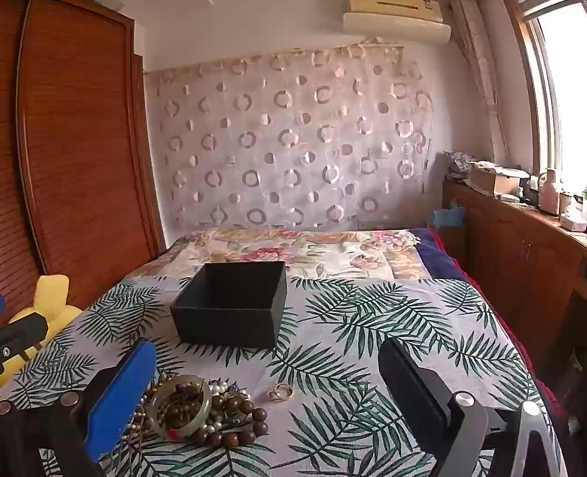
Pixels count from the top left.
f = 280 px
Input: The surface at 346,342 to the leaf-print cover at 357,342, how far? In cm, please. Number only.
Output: 1.4
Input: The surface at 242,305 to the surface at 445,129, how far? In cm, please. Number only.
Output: 226.1
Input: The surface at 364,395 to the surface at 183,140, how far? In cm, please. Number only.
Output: 236.4
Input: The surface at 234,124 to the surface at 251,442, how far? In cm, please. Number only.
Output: 222.2
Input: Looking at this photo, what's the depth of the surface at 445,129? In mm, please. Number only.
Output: 1906
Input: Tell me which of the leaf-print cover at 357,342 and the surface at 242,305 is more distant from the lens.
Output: surface at 242,305
